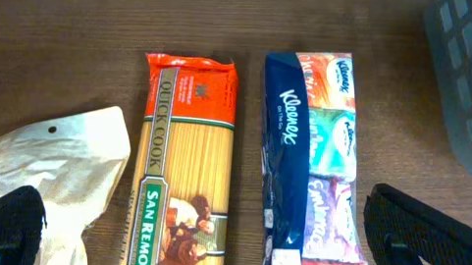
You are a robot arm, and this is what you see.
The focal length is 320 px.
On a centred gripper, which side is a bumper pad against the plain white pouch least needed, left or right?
right
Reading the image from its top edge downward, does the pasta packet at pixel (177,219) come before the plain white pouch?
no
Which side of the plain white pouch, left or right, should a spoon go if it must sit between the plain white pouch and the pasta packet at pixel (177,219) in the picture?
right
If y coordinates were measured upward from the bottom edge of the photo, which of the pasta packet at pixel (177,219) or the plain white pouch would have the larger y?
the plain white pouch
